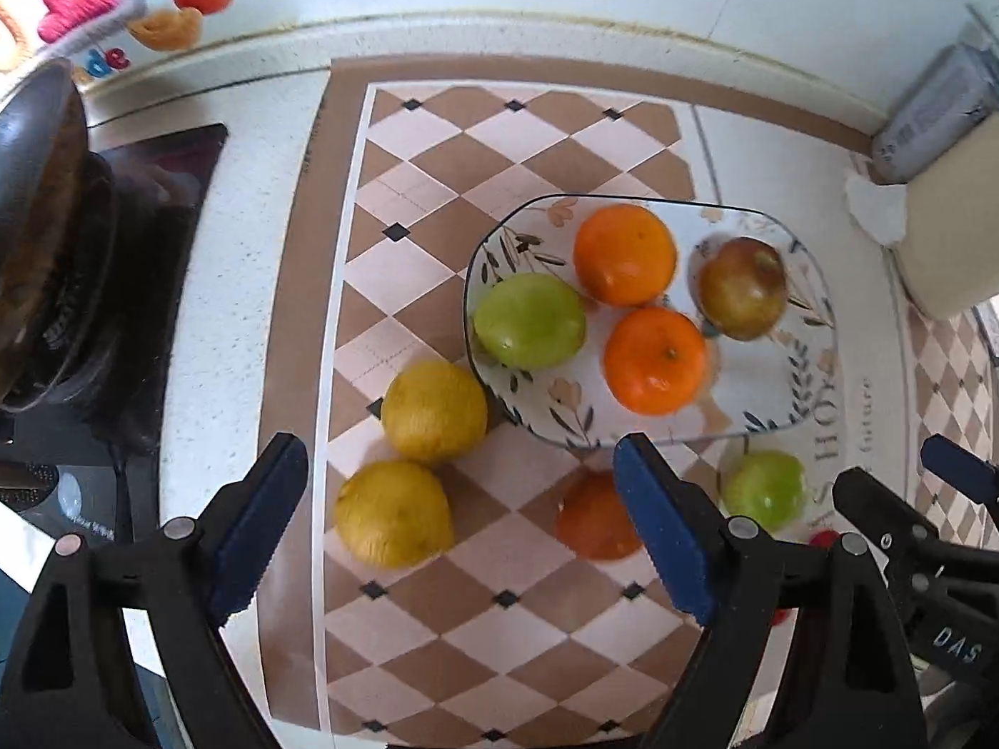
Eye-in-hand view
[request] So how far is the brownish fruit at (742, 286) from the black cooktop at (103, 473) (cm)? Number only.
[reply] 48.0
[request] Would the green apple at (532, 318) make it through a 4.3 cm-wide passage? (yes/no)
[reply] no
